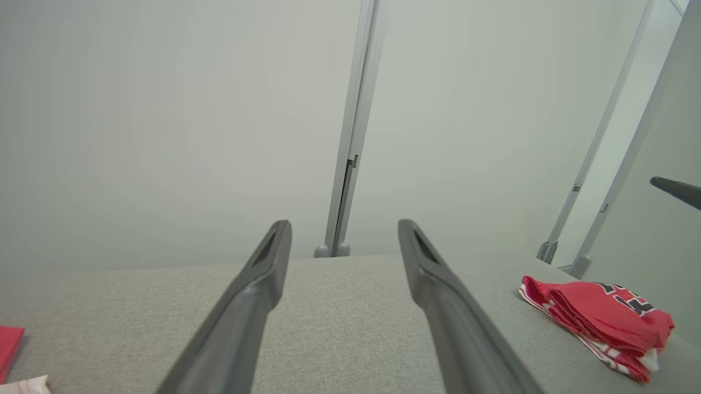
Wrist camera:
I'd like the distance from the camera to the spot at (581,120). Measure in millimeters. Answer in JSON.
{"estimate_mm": 948}

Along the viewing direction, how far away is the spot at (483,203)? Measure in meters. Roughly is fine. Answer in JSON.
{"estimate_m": 0.93}

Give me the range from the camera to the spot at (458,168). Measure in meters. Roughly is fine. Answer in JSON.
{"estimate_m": 0.84}

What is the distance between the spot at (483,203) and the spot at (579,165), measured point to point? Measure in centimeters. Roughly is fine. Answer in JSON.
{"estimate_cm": 49}

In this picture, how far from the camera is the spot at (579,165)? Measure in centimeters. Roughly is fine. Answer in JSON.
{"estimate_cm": 105}

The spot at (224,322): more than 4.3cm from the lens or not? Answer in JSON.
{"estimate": true}

